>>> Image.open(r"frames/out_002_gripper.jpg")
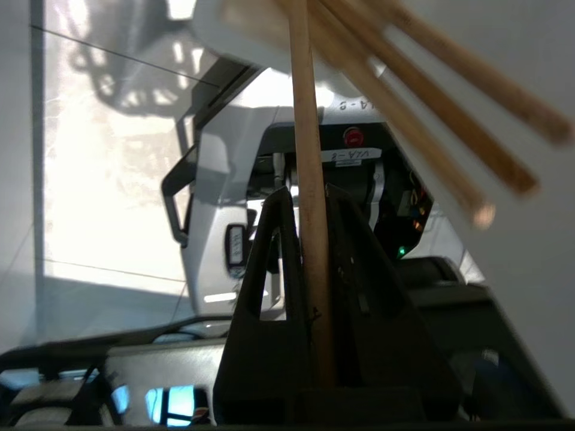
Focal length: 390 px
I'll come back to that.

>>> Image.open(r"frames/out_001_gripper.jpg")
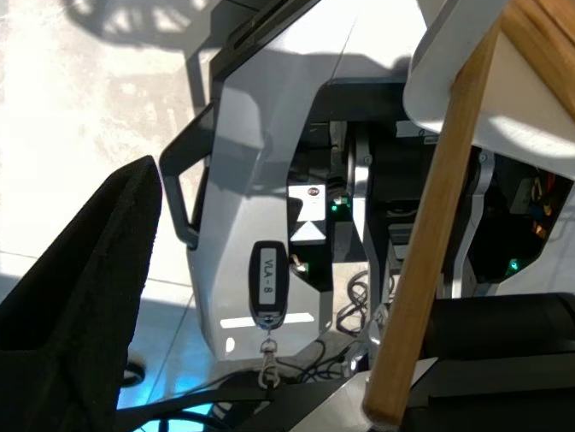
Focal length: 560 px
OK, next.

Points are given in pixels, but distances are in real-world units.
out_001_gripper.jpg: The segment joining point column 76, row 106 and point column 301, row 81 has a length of 0.44 metres.
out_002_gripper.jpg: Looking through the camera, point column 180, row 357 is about 0.33 metres away.
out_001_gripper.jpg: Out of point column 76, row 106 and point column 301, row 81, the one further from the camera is point column 76, row 106.
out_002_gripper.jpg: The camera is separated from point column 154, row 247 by 1.00 metres.
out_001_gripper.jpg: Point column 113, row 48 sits 0.75 metres from the camera.
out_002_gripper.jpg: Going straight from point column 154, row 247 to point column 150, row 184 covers 0.20 metres.
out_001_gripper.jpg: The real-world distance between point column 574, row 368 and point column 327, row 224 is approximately 0.43 metres.
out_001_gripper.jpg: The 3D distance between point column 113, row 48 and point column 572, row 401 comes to 0.68 metres.
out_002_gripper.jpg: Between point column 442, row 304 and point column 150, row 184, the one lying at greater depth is point column 150, row 184.
